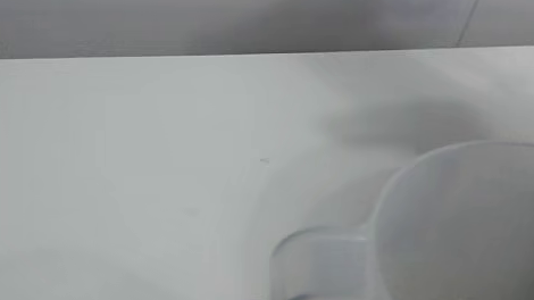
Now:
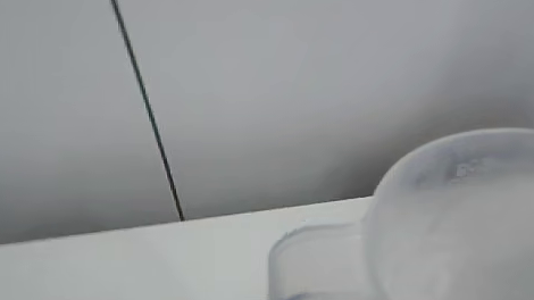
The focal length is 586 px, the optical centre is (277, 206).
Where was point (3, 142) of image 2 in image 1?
out of view
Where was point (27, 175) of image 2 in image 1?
out of view
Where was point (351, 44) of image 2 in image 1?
out of view
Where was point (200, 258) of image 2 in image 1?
[68, 86]
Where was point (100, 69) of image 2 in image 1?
out of view
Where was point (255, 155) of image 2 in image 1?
[114, 18]
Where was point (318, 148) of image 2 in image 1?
[188, 23]
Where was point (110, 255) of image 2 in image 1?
out of view
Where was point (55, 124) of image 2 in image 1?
out of view
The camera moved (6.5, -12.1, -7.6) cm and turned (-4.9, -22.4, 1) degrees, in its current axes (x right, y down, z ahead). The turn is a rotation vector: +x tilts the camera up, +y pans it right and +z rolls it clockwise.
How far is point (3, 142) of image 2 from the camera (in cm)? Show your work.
Match in image 1: out of view, so can't triangulate
Depth ≈ 43.9 cm
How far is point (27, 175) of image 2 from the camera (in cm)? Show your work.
Match in image 1: out of view, so can't triangulate
Depth ≈ 47.2 cm
